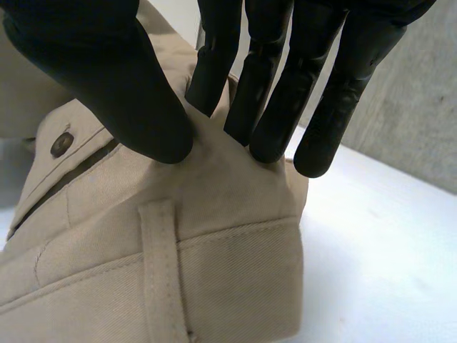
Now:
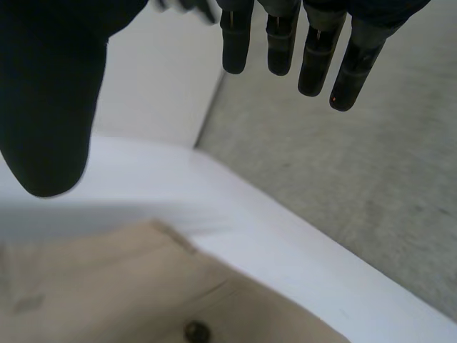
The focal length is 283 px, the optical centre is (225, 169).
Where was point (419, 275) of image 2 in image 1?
[443, 167]
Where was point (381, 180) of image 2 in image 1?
[398, 75]
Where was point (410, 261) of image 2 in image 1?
[433, 155]
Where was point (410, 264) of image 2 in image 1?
[433, 158]
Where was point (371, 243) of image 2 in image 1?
[390, 144]
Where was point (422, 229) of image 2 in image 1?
[445, 119]
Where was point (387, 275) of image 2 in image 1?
[409, 173]
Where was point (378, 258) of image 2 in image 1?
[399, 158]
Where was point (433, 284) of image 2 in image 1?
out of view
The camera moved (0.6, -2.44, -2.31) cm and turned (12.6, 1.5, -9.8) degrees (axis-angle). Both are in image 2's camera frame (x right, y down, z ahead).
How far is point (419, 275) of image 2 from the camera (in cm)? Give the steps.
Match in image 1: (443, 167)
Lens distortion: small
Without the rotation = (443, 167) rotated by (-12.6, -1.5, 9.8) degrees = (431, 267)
Disparity in x = 431 - 419 = 12 px
Pixels from centre = 431 - 225 = 206 px
Depth = (focal length × move right - pixels from centre × move ahead) / disparity = (283 × 0.6 - 206 × (-2.31)) / 12 = (169.8 - (-475.86)) / 12 = 645.66 / 12 = 53.8 cm
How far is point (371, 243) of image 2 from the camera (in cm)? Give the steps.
Match in image 1: (390, 144)
Lens distortion: small
Without the rotation = (390, 144) rotated by (-12.6, -1.5, 9.8) degrees = (379, 234)
Disparity in y = 234 - 243 = -9 px, too small to triangulate
Estimated depth ≈ 60.0 cm
